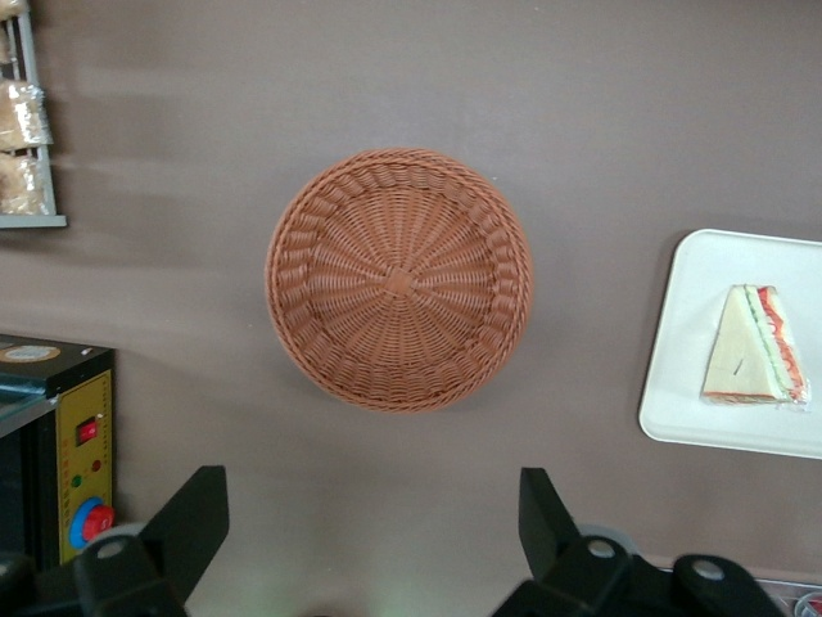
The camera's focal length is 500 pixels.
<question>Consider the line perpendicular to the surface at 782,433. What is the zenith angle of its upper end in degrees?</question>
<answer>2 degrees.</answer>
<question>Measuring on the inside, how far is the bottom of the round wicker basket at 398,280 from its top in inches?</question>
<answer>1.8 inches.</answer>
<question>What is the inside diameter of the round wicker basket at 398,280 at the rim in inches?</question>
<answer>10.8 inches.</answer>
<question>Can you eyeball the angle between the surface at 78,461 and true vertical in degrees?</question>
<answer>2 degrees.</answer>
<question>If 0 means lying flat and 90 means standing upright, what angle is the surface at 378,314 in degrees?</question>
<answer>1 degree.</answer>
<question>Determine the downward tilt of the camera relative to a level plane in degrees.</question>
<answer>79 degrees.</answer>
